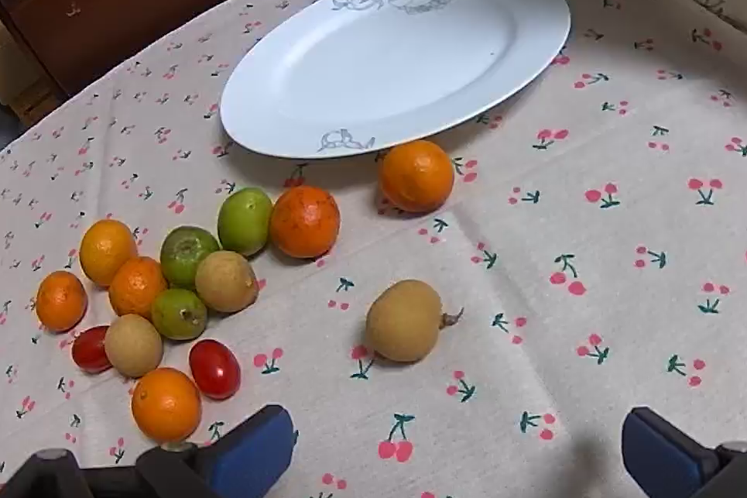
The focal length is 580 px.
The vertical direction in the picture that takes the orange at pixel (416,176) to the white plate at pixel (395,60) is up.
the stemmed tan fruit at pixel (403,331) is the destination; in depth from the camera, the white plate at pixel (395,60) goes closer
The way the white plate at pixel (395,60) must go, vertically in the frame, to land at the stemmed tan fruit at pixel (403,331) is down.
